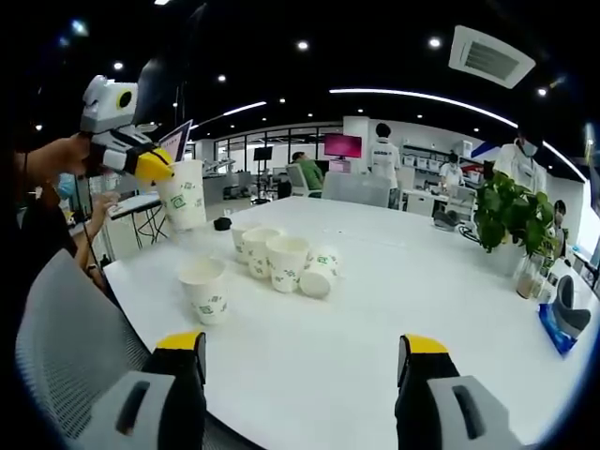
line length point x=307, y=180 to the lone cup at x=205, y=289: 2.18 m
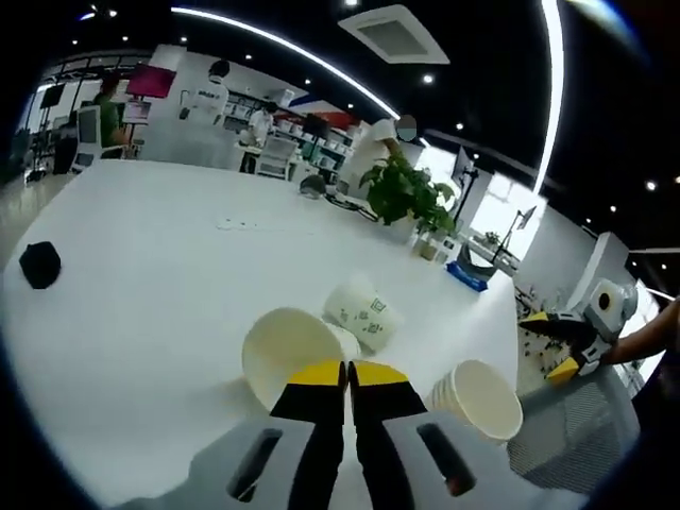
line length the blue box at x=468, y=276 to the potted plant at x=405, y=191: 0.38 m
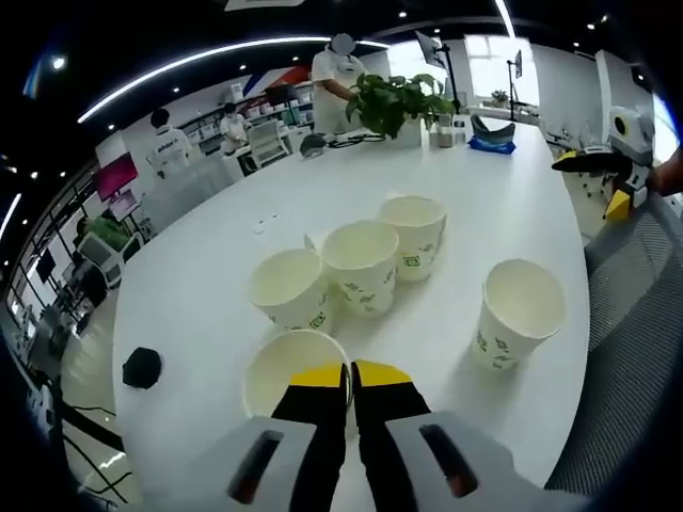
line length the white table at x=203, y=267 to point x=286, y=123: 4.09 m
